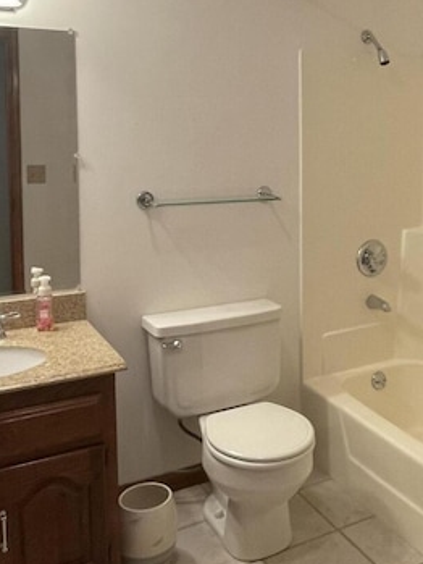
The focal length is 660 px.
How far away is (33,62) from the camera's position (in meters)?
2.32

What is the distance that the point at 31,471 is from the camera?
6.78 feet

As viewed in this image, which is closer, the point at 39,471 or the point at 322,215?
the point at 39,471

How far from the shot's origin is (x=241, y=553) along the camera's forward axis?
7.95 feet

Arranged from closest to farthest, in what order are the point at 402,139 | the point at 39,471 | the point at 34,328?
the point at 39,471 → the point at 34,328 → the point at 402,139

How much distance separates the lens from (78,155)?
2.45m

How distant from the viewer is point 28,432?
2.04 meters

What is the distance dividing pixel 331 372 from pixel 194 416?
2.25ft

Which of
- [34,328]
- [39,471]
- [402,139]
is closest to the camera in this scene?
[39,471]

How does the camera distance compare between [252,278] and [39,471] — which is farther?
[252,278]

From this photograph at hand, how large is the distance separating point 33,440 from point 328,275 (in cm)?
142

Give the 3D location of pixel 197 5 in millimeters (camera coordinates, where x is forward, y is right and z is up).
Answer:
(2491, -52, 1074)

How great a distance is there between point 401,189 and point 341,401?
1010 mm

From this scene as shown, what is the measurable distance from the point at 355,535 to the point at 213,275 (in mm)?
1099

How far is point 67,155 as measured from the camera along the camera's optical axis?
2435mm

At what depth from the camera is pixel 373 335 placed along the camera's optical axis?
3.08 m

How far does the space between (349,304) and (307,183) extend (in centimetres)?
60

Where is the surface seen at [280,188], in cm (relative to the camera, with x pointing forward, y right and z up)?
(278, 30, 40)

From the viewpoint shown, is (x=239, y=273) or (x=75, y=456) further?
(x=239, y=273)

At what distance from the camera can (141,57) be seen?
2.46 m

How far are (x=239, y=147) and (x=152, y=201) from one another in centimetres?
42

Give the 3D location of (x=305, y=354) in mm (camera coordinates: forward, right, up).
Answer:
(2966, 430, -308)

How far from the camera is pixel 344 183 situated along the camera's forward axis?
288 centimetres
